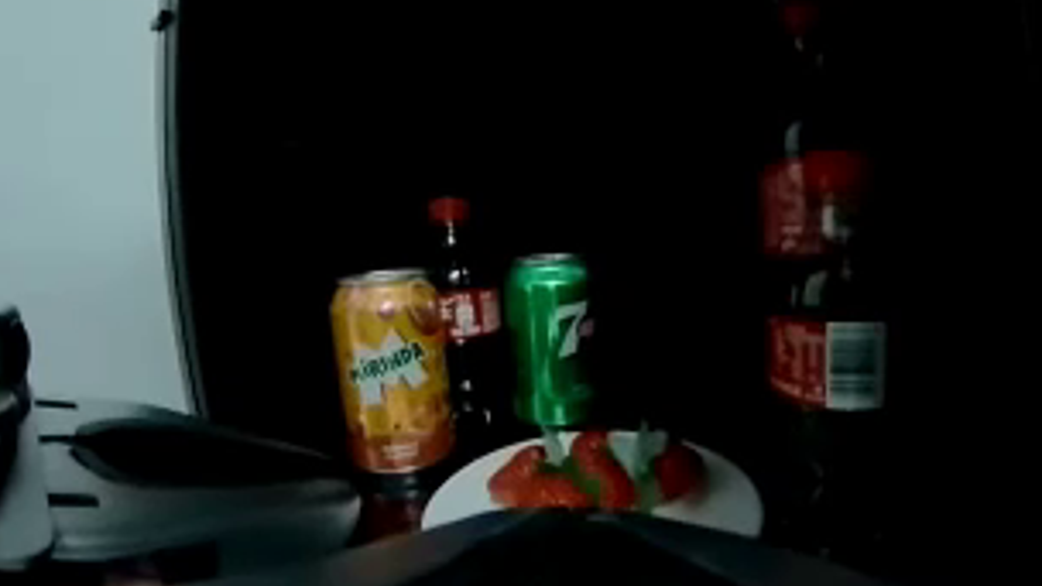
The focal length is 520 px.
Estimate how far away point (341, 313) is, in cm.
25.9
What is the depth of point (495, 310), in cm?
32.7
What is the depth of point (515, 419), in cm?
33.7
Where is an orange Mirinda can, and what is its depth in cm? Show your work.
Position in the image: (385, 320)
Opposite edges: (341, 379), (443, 369)
Size in the image = sqrt((443 - 341)^2 + (379 - 369)^2) = 102 px
Physical size ≈ 5.5 cm
Depth = focal length * physical size / size in the image = 520 * 5.5 / 102 = 28.0 cm
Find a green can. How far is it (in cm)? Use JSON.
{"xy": [546, 296], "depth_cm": 31.0}
